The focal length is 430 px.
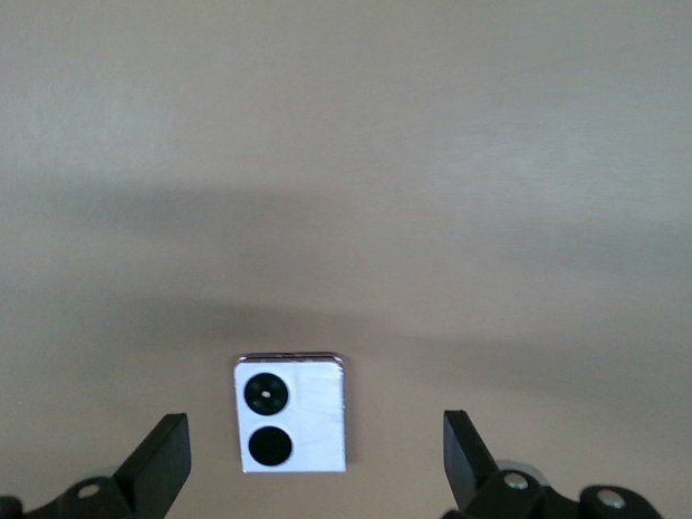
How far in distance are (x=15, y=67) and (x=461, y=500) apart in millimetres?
355

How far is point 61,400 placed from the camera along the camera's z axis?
32.0cm

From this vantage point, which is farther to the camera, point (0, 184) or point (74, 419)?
point (74, 419)

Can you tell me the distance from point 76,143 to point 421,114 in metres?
0.230

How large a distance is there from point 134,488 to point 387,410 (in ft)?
0.719

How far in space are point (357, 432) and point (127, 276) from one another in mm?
198

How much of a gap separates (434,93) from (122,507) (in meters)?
0.260

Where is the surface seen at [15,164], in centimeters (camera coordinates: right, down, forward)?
(-22.6, -6.5, 29.2)

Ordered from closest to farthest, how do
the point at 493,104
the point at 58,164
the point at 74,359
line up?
the point at 493,104 → the point at 58,164 → the point at 74,359

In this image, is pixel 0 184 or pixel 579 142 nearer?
pixel 579 142

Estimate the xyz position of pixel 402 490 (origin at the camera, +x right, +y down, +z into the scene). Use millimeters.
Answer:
(42, 172, 318)

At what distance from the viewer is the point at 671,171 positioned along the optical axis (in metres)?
0.272

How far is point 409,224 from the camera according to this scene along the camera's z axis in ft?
0.938

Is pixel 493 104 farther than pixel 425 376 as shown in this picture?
No

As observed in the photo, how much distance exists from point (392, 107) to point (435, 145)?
1.44 inches

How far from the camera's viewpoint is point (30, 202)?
0.972 feet

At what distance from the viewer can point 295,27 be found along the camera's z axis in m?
0.269

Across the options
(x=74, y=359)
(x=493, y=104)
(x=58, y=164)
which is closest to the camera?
(x=493, y=104)

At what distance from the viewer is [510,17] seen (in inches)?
10.31

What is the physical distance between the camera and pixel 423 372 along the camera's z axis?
302 millimetres

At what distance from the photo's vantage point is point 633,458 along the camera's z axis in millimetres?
305

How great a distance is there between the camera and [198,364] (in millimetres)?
310

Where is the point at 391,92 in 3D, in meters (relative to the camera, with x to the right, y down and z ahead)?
(0.029, -0.106, 0.273)
